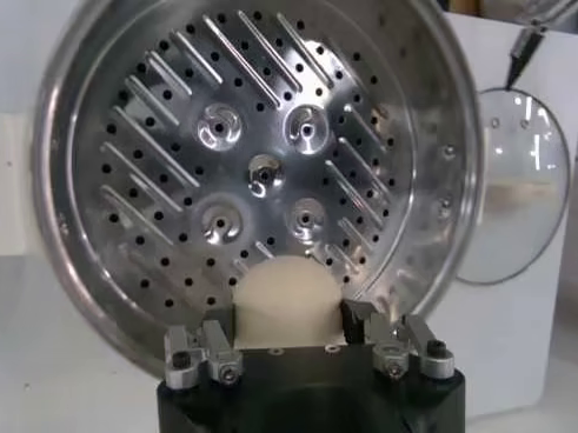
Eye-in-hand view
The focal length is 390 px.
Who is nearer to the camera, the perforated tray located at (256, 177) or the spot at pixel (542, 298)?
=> The perforated tray located at (256, 177).
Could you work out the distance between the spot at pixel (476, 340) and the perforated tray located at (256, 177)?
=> About 49.7 centimetres.
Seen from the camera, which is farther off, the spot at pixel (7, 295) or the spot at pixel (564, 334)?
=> The spot at pixel (564, 334).
